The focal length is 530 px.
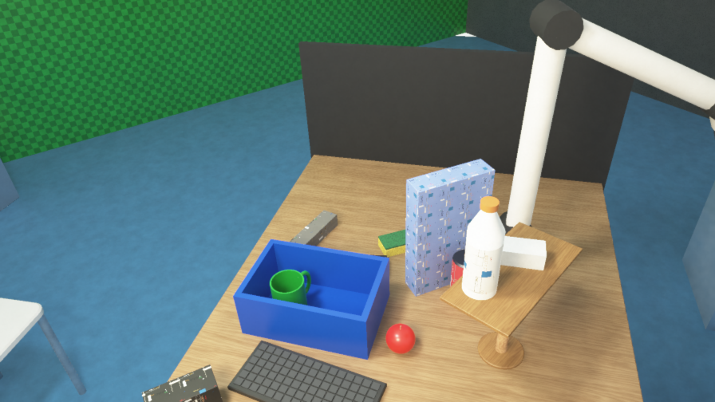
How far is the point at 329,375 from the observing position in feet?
3.589

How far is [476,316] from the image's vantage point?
92.3cm

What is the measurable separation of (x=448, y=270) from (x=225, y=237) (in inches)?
69.26

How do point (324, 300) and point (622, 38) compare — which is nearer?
point (622, 38)

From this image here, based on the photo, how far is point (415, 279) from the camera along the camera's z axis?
1259mm

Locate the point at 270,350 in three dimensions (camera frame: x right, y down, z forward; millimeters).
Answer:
(-189, 326, 1153)

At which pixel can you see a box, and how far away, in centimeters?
(441, 221), 118.4 centimeters

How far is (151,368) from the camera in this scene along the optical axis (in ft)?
6.949

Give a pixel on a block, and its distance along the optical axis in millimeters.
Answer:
[523, 253], 999 millimeters

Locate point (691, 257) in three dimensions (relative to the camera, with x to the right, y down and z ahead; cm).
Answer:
(150.4, 25.3, 238.4)

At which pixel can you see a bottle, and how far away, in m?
(483, 251), 0.889 m

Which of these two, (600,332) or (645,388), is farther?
(645,388)

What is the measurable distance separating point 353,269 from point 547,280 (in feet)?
1.495

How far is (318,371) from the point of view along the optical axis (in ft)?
3.631

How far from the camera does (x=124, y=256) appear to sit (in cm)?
269.5

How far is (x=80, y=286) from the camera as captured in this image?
252.6cm

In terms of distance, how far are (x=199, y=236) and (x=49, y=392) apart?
1.001 metres

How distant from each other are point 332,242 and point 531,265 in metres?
0.613

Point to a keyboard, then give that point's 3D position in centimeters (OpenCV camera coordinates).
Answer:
(300, 379), at (-11.7, 36.7, 108.9)

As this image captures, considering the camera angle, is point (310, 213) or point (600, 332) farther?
point (310, 213)

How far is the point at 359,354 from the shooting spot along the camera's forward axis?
1139 millimetres
